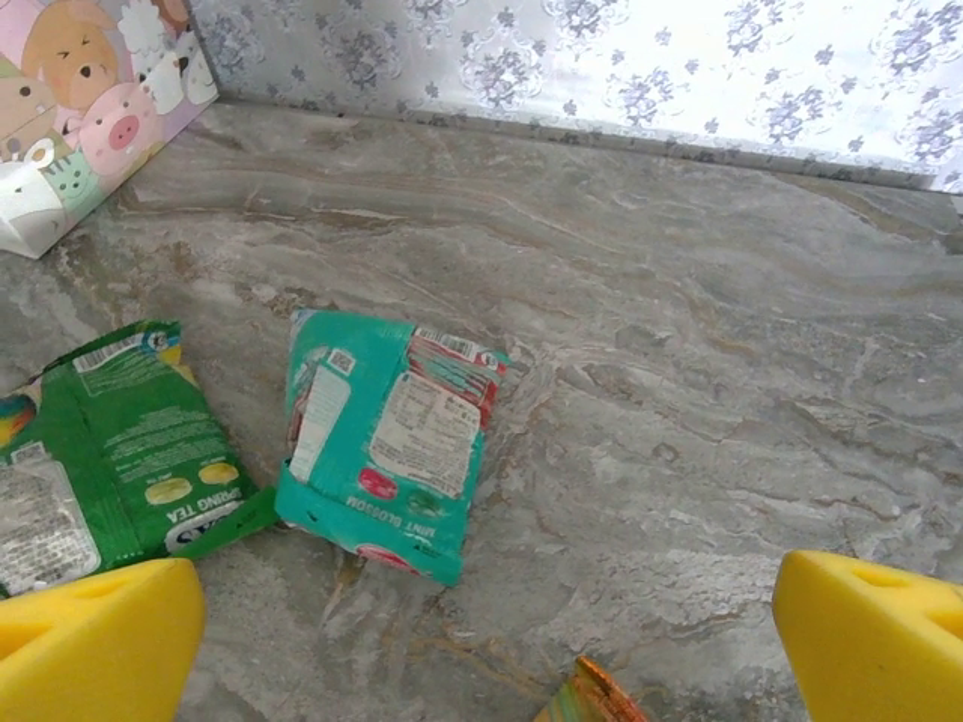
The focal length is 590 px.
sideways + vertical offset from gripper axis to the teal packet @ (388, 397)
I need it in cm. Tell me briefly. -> Move 4.7 centimeters to the left and 6.7 centimeters down.
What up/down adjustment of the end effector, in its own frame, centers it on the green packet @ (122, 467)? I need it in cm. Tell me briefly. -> Go 8.4 centimeters down.
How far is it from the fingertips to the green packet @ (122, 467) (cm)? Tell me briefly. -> Close to 23.7 centimeters.
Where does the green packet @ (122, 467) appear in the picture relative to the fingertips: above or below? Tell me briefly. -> The green packet @ (122, 467) appears above the fingertips in the picture.
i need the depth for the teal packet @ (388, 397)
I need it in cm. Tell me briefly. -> Its depth is about 28.9 centimeters.
